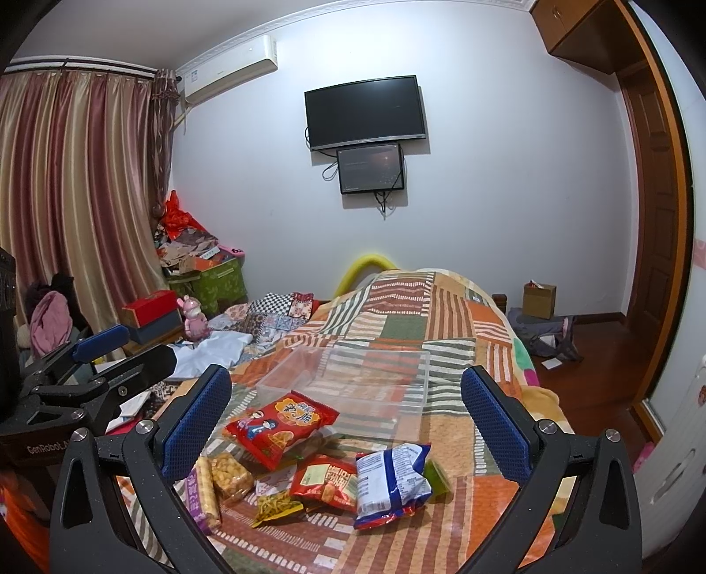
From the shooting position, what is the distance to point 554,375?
113.1 cm

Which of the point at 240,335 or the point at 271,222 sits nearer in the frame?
the point at 240,335

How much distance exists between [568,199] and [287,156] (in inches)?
76.78

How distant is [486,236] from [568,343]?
84.9 cm

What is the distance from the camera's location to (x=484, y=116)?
4.173ft

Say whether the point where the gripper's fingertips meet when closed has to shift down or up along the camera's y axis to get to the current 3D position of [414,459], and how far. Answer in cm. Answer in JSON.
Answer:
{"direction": "down", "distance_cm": 13.9}

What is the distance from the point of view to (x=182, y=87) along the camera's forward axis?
1.60 m

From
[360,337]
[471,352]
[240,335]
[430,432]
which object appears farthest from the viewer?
[240,335]

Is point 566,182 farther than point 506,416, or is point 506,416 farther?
point 566,182

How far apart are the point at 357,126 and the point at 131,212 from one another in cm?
164.8

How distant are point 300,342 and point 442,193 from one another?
4.349ft

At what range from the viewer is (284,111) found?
5.120 ft

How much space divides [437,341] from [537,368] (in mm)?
1138

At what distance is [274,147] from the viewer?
167.0cm

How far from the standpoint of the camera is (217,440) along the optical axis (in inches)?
14.19

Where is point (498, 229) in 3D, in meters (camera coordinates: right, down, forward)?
(0.974, -0.405, 1.502)

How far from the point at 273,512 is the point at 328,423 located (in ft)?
0.43

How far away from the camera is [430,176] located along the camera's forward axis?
59.30 inches

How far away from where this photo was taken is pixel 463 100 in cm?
127.0

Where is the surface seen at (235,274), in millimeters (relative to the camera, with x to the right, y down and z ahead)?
(-813, -141, 1917)

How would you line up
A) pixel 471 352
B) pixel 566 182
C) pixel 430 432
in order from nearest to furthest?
pixel 430 432 < pixel 471 352 < pixel 566 182

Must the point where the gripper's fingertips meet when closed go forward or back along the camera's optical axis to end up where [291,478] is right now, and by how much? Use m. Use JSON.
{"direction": "forward", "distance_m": 0.130}

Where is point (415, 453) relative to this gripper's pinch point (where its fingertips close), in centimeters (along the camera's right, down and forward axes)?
(7.6, 13.8, 12.5)

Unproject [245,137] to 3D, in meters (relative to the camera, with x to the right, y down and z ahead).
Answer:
(-0.729, -1.146, 1.688)

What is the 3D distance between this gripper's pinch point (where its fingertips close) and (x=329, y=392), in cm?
38.9

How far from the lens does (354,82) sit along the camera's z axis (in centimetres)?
133.4

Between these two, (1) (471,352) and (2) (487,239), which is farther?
(2) (487,239)
